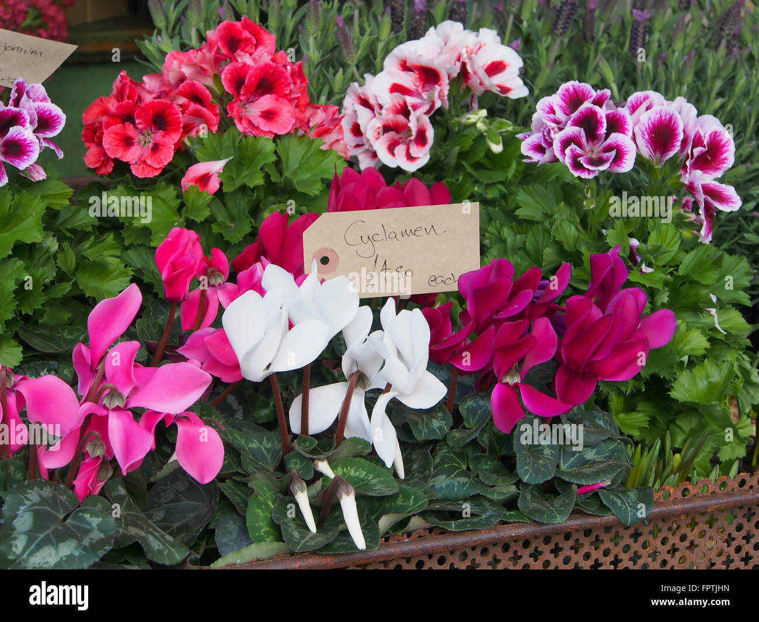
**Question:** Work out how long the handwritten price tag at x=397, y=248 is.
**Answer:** 0.100 meters.

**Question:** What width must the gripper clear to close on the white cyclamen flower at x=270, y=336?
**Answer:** 0.051 meters.

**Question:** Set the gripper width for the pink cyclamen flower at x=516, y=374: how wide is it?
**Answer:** 0.044 meters.

